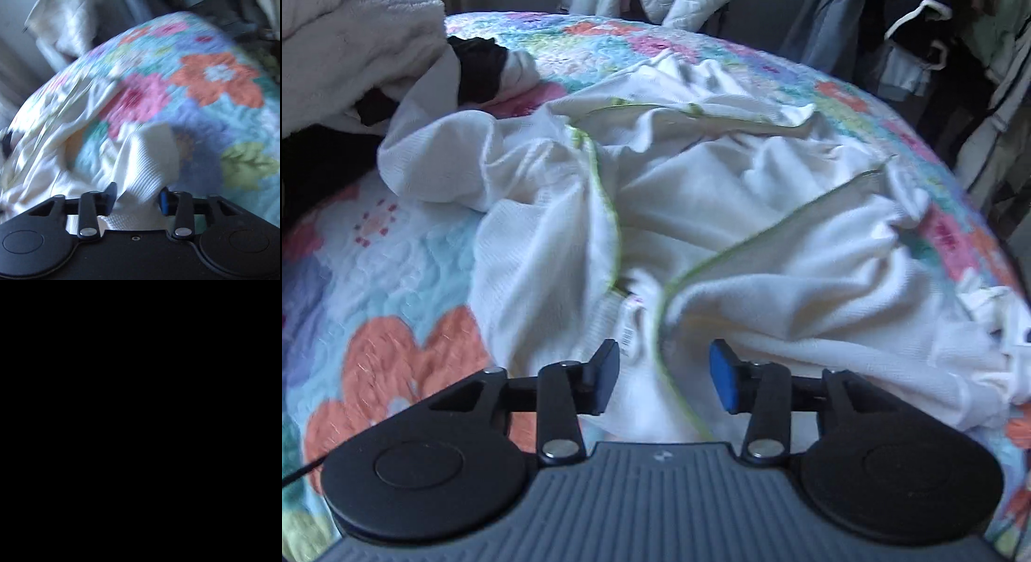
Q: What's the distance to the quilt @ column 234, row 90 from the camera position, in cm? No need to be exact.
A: Approx. 22 cm
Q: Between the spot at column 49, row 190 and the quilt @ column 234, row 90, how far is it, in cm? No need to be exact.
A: Approx. 37 cm
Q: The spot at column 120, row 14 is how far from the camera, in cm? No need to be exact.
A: Approx. 87 cm
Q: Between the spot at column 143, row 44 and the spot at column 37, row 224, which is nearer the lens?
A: The spot at column 37, row 224
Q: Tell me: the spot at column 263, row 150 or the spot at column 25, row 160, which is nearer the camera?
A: The spot at column 263, row 150
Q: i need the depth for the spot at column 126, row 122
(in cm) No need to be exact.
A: Approx. 29 cm
